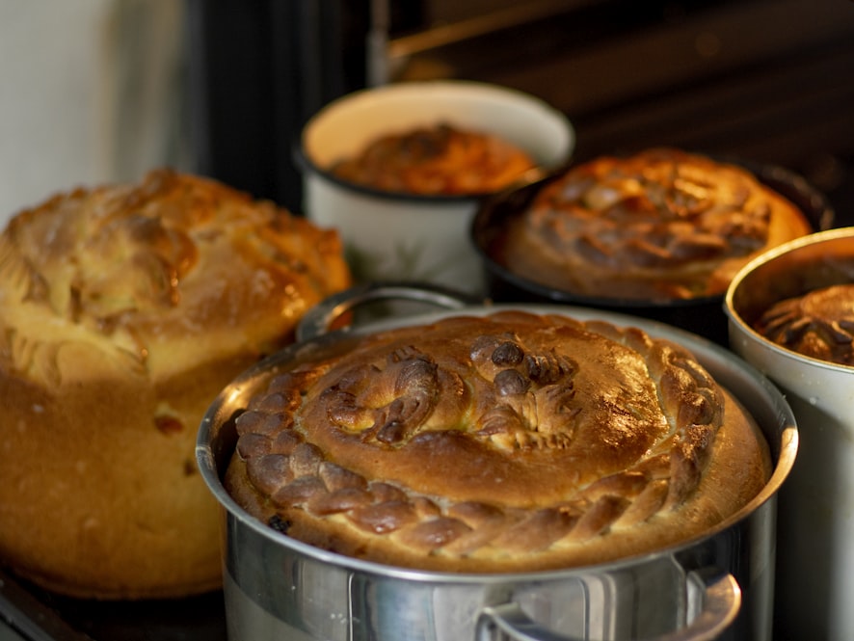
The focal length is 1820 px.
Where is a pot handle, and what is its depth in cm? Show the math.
Location: (375, 294)
Endpoints: (302, 317), (479, 298)
Size in pixels = sqrt((479 - 302)^2 + (317 - 298)^2) = 178 px
Actual size: about 9.0 cm
Depth = focal length * actual size / size in pixels = 1820 * 9.0 / 178 = 92.0 cm
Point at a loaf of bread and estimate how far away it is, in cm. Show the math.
Location: (498, 445)
Endpoints: (232, 457), (764, 441)
Size in pixels = sqrt((764 - 232)^2 + (457 - 441)^2) = 532 px
Actual size: about 21.8 cm
Depth = focal length * actual size / size in pixels = 1820 * 21.8 / 532 = 74.6 cm
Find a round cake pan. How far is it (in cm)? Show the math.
Location: (662, 311)
Endpoints: (483, 265), (830, 225)
Size in pixels = sqrt((830 - 483)^2 + (265 - 225)^2) = 349 px
Actual size: about 18.0 cm
Depth = focal length * actual size / size in pixels = 1820 * 18.0 / 349 = 93.9 cm
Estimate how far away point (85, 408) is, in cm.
86.4
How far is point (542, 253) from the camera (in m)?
0.969
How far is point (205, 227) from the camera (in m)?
0.937
